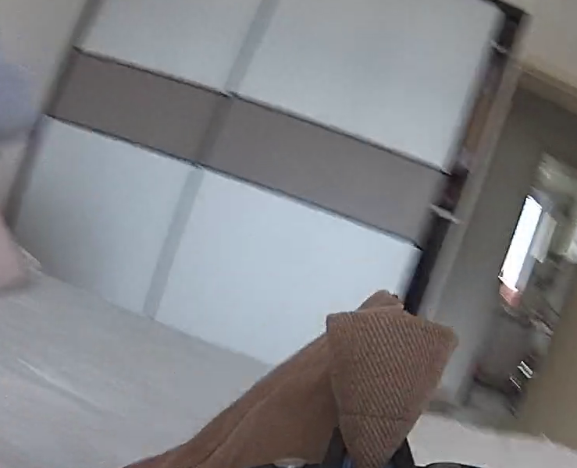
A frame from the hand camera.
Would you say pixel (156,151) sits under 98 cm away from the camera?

Nope

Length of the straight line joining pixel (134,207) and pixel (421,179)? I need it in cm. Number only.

109.2

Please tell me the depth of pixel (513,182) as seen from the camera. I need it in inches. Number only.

145.2

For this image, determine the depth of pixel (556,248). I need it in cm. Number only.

399.5

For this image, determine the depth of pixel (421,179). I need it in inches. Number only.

83.5

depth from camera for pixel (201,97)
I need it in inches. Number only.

86.2

